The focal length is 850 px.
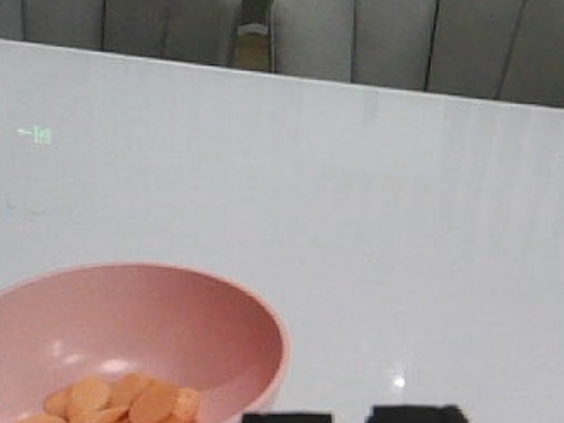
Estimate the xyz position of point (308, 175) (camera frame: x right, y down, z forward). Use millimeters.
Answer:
(21, -28, 680)

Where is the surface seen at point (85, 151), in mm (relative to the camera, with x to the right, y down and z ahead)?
(-155, -47, 690)

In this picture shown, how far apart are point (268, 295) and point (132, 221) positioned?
12.8 centimetres

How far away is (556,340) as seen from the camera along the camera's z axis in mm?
484

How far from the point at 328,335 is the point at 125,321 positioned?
0.119m

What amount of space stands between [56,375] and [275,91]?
0.534 m

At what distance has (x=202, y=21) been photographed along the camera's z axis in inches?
51.82

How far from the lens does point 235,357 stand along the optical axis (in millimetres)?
395

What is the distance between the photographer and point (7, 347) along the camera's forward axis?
0.377m

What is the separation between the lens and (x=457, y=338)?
0.479 metres

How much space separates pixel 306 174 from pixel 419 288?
18.7 centimetres

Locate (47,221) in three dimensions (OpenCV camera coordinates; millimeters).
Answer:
(-154, 7, 575)

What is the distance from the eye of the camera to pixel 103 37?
4.747ft

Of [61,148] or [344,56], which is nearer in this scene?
[61,148]

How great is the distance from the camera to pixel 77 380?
39.5cm

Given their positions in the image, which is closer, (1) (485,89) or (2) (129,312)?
(2) (129,312)

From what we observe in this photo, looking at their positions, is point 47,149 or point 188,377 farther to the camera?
point 47,149

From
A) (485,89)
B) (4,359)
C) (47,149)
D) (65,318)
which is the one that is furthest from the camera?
(485,89)

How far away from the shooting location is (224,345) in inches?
15.74

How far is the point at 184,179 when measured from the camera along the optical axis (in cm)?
65.5

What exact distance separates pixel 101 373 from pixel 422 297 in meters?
0.208

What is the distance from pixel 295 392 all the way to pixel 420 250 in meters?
0.186

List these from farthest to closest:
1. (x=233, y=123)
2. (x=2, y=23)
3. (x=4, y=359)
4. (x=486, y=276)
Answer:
(x=2, y=23) > (x=233, y=123) > (x=486, y=276) > (x=4, y=359)
